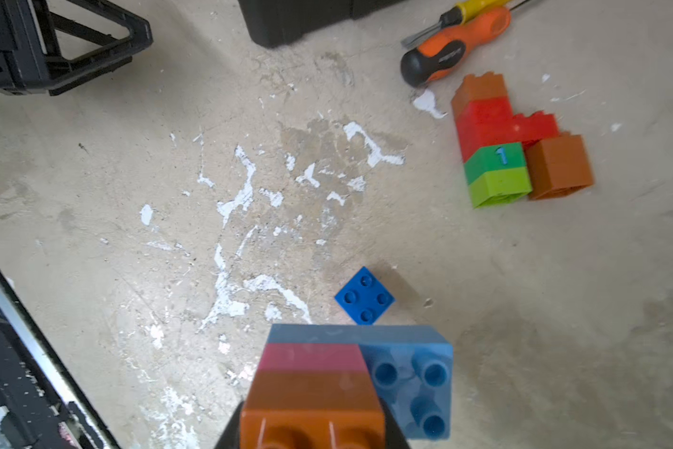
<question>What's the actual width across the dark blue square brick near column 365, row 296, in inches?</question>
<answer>Something like 1.2 inches.</answer>
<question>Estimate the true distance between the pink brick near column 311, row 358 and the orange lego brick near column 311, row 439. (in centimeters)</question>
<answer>That's roughly 2.7 centimeters.</answer>
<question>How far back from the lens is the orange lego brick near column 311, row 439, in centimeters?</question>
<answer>Maybe 6.9 centimeters.</answer>
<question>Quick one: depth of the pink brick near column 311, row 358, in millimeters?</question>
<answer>It's about 96 millimeters away.</answer>
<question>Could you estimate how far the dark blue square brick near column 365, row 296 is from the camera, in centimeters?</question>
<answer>The dark blue square brick near column 365, row 296 sits about 22.9 centimeters away.</answer>
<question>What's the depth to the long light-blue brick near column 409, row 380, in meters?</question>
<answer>Estimated at 0.108 meters.</answer>
